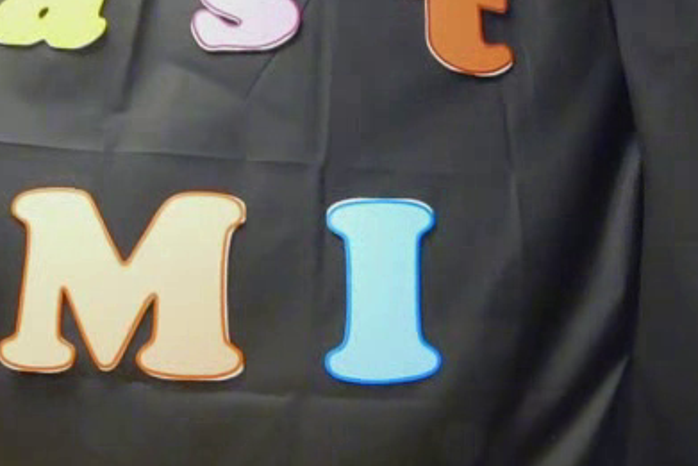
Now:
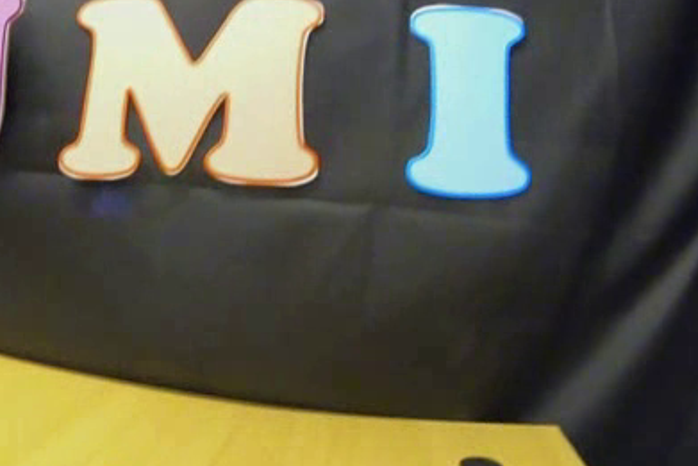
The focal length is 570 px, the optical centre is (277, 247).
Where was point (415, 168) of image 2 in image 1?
[333, 359]
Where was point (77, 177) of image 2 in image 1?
[16, 368]
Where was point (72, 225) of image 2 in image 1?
[12, 409]
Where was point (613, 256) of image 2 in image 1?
[523, 417]
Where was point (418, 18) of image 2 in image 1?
[334, 213]
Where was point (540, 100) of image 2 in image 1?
[448, 286]
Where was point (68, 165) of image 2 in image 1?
[7, 357]
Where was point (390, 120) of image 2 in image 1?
[308, 315]
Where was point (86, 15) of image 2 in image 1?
[20, 207]
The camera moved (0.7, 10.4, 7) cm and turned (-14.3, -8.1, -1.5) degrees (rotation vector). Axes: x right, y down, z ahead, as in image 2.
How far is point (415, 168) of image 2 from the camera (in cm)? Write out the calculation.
Same point in image 1: (333, 359)
Lens distortion: too large to triangulate
Depth by eye ≈ 76.5 cm
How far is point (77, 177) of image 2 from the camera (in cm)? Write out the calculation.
Same point in image 1: (16, 368)
Lens distortion: too large to triangulate
Depth by eye ≈ 79.9 cm
